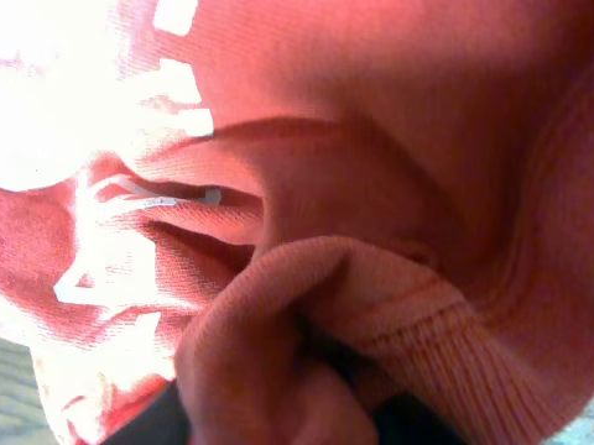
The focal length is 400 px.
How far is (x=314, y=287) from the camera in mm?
77

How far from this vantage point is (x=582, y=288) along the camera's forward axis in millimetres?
79

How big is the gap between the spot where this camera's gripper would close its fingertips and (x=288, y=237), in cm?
3.1

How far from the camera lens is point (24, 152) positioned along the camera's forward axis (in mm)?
140

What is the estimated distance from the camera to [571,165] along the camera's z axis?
0.082 metres

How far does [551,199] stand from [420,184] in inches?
1.08

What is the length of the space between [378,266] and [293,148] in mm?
42

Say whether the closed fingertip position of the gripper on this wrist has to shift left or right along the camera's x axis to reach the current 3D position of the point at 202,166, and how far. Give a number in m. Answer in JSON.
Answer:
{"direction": "left", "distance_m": 0.025}

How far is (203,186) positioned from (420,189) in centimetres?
6.0

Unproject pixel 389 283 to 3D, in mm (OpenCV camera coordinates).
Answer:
(17, 11, 75)

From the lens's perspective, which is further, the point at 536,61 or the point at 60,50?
the point at 60,50

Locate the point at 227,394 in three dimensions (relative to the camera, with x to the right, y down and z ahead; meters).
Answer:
(-0.012, 0.029, 0.068)

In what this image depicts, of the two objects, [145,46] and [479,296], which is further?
[145,46]

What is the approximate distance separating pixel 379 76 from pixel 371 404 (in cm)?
7.3

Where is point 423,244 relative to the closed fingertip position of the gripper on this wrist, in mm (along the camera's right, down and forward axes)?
(32, -29, 0)

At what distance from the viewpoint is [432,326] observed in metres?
0.072

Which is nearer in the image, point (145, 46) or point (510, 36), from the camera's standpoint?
point (510, 36)

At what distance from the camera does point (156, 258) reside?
0.118 m

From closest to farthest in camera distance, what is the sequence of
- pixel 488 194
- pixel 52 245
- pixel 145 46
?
1. pixel 488 194
2. pixel 145 46
3. pixel 52 245

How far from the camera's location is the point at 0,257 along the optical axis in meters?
0.137

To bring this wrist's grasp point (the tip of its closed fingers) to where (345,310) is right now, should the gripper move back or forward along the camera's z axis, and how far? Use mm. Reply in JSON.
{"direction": "back", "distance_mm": 18}

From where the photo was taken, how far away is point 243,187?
106mm

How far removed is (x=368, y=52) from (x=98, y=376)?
0.472 ft

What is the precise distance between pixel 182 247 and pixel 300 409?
6.4cm

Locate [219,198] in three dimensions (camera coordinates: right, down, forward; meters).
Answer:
(-0.023, -0.007, 0.117)

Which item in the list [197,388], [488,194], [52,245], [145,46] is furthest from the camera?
[52,245]

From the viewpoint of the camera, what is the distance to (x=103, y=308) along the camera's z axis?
13.0 centimetres
